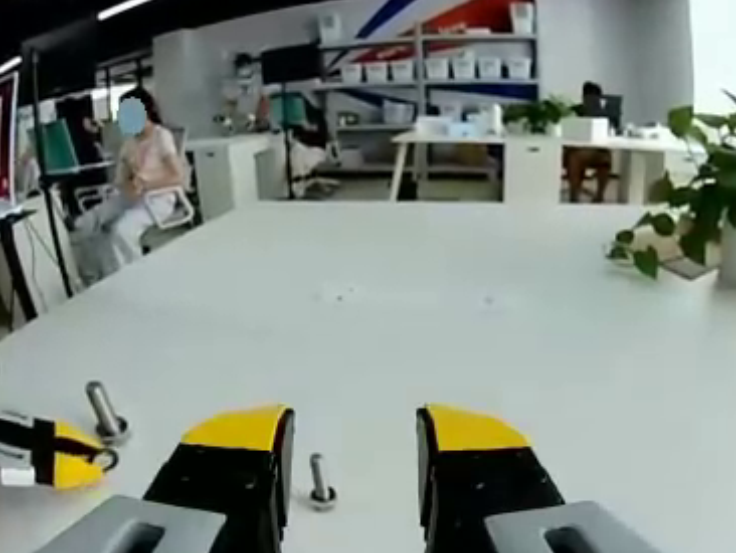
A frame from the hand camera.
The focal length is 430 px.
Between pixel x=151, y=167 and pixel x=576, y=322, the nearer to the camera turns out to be pixel x=576, y=322.
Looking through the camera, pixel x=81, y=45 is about 1.48 m away.
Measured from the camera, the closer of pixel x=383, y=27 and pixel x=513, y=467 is pixel x=513, y=467.
